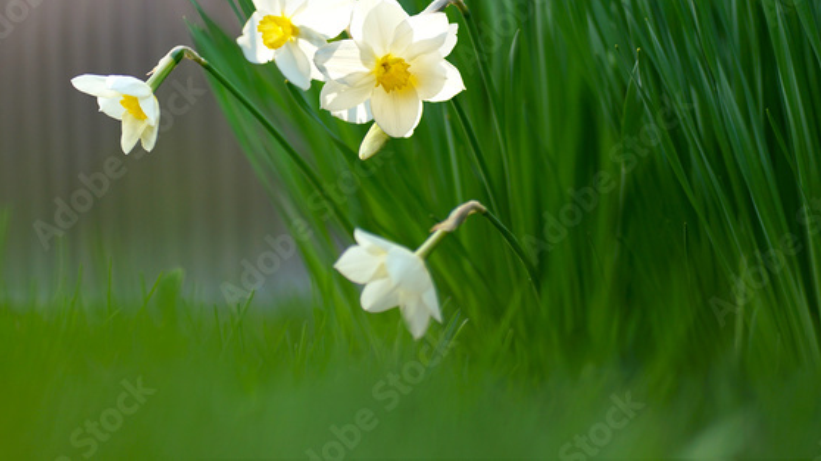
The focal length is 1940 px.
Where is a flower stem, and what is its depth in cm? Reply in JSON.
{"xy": [275, 137], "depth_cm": 112.2}
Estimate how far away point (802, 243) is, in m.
1.075
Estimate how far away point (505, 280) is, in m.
1.106
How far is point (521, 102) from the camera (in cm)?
110.7
